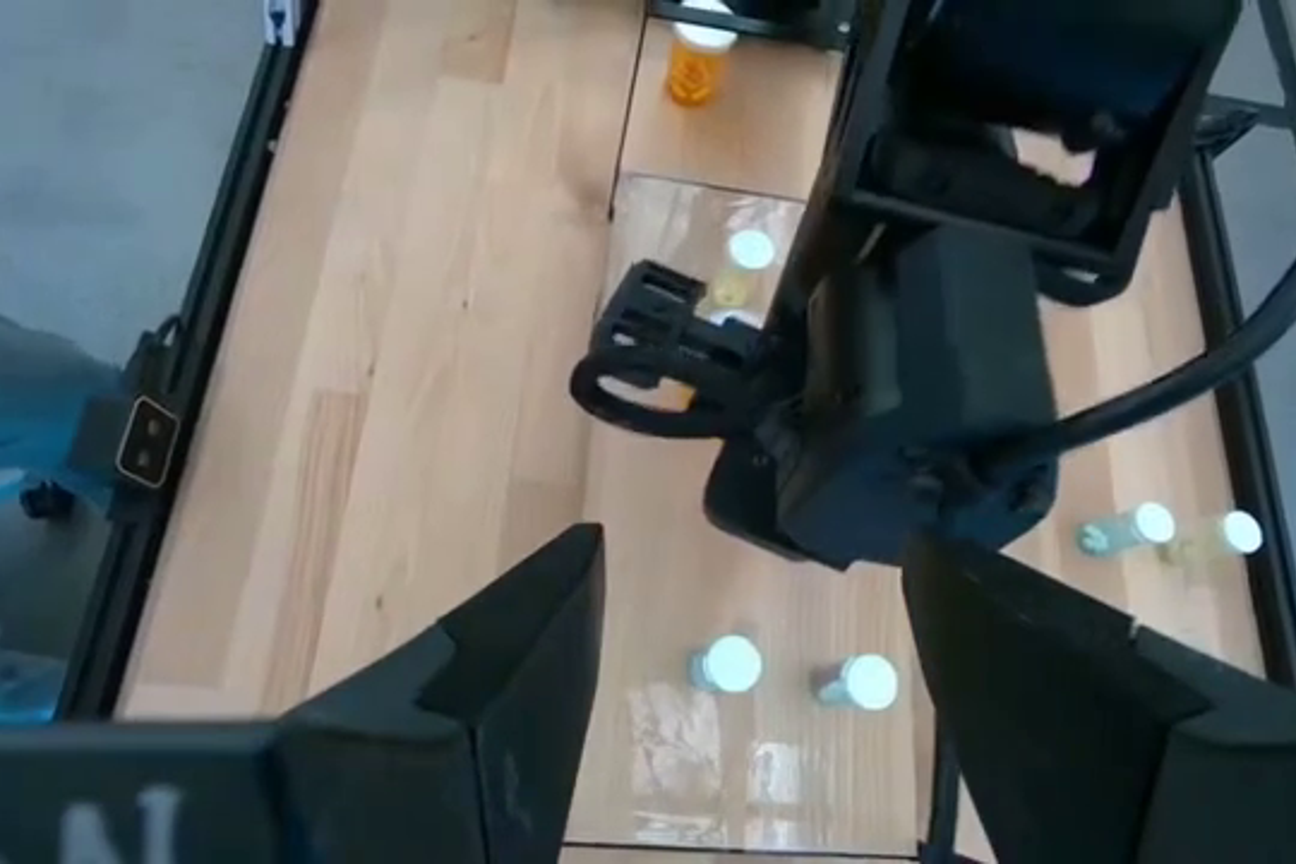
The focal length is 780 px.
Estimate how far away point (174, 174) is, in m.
1.377
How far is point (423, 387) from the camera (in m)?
0.499
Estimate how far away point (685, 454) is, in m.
0.465
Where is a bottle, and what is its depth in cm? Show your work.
Position in the image: (1143, 526)
Endpoints: (1079, 539), (1173, 519)
Size in the image = √((1173 − 1079)² + (539 − 519)²) = 96 px
Real size ≈ 6.3 cm
Depth = focal length × real size ÷ size in the image = 780 × 6.3 ÷ 96 = 51.2 cm
